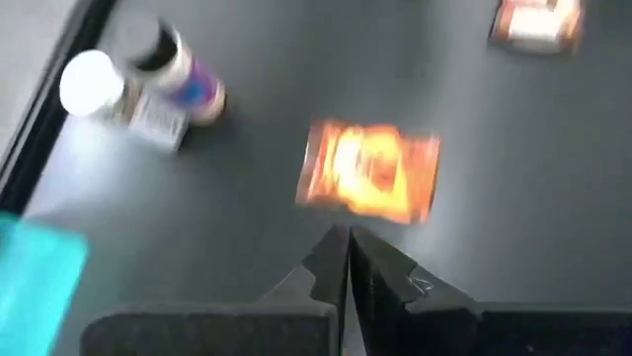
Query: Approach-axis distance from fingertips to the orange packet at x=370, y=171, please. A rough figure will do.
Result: about 17 centimeters
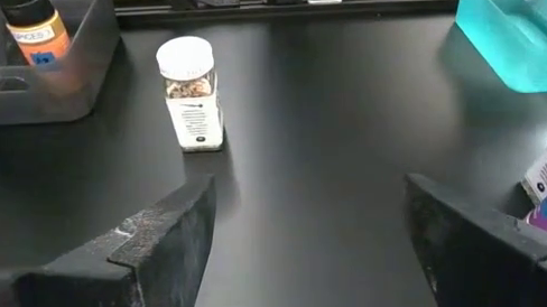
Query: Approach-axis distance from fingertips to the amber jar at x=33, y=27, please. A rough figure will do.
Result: about 27 centimeters
